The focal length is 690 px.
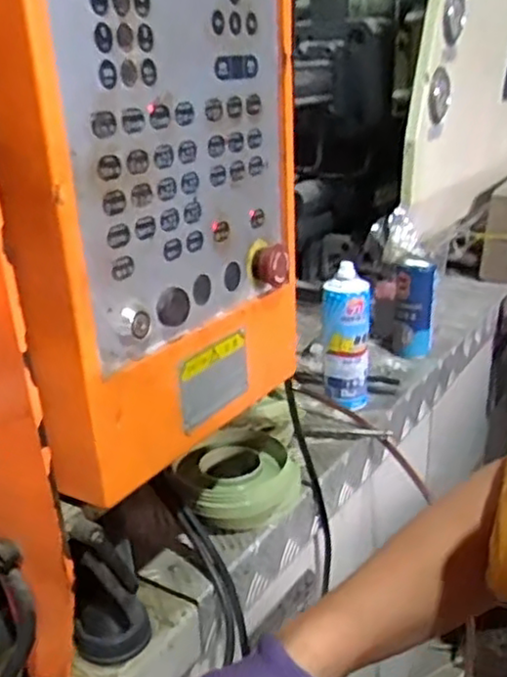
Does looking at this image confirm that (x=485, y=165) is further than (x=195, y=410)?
Yes

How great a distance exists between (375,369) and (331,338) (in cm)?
19.0

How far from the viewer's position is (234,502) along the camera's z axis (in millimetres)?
699

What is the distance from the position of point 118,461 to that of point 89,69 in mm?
259

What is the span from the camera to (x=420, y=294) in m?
1.099

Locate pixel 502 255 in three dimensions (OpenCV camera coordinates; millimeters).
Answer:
(508, -164, 1438)

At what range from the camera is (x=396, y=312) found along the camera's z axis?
1.134 metres

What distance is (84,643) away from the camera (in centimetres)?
56.0

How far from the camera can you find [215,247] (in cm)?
58.1

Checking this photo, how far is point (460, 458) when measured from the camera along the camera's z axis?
1.453m

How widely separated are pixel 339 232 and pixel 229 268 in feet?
2.518

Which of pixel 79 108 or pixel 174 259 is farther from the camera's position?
pixel 174 259

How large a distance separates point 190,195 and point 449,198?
1.100 metres

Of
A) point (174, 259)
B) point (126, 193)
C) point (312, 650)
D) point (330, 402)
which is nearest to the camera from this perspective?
point (312, 650)

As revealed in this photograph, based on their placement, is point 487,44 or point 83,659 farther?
point 487,44

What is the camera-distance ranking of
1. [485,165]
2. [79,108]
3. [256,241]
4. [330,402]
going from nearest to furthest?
[79,108], [256,241], [330,402], [485,165]

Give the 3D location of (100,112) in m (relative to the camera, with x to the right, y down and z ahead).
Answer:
(-0.097, -0.139, 0.450)

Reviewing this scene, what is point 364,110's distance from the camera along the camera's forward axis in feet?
4.058

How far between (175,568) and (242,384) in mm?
207

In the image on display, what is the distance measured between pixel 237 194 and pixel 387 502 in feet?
2.871

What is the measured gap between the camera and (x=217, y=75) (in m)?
0.546

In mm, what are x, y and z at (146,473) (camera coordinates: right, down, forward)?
(-84, 105, 525)

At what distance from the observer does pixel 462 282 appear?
4.827ft
